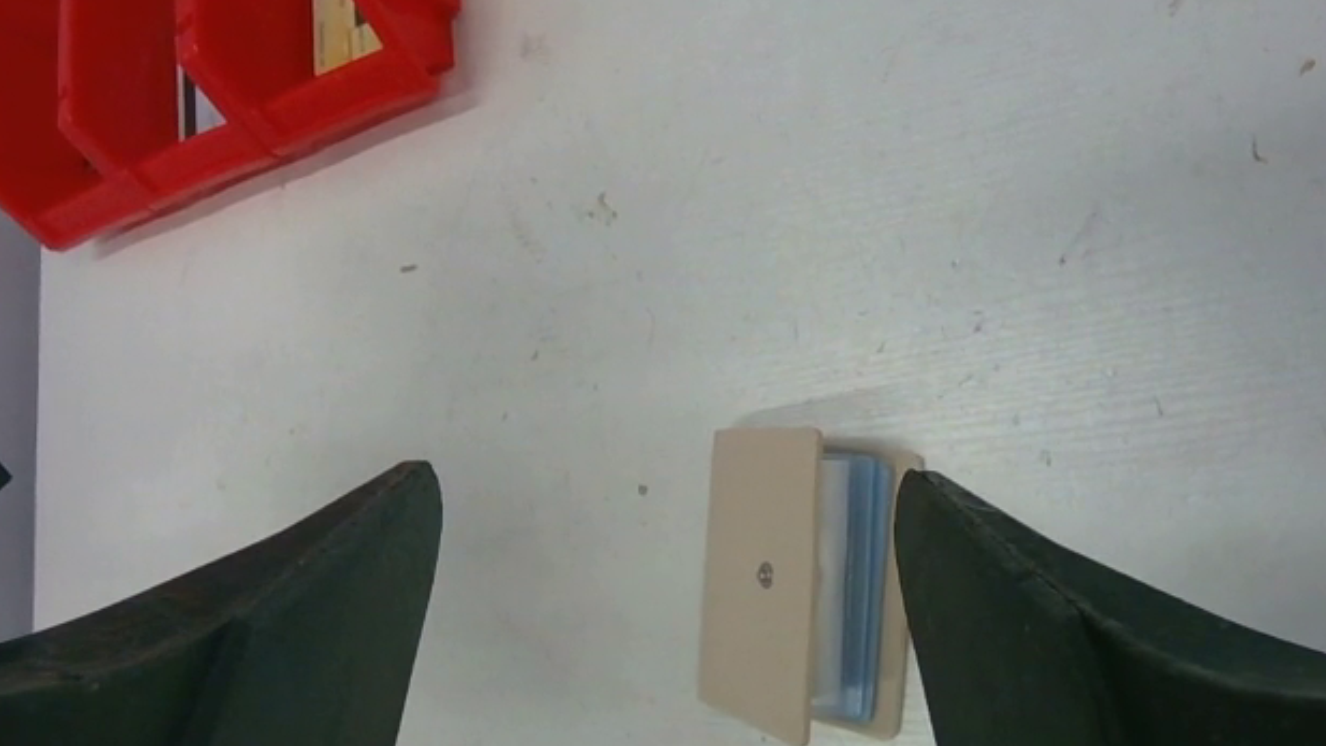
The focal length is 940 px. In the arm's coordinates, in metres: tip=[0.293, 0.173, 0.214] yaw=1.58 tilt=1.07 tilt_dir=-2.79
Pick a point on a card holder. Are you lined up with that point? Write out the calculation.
Card holder: pixel (806, 641)
Going straight down, the gripper lands at: (987, 475)
Error right in the picture ≈ -0.045 m
Error up in the picture ≈ -0.054 m
Picture right, in the arm's axes = (cos(yaw), sin(yaw)) = (cos(1.58), sin(1.58)) = (-0.009, 1.000)
Picture up, in the arm's axes = (-sin(yaw), cos(yaw)) = (-1.000, -0.009)
Move = error right · picture right + error up · picture up = -0.045 · (-0.009, 1.000) + (-0.054) · (-1.000, -0.009) = (0.054, -0.045) m
Goal = tip + move = (0.293, 0.173) + (0.054, -0.045) = (0.347, 0.128) m
Distance to move = √(0.054² + (-0.045)²) = 0.070 m
Lined up (within 0.02 m)? 0.070 ≥ 0.02, so no
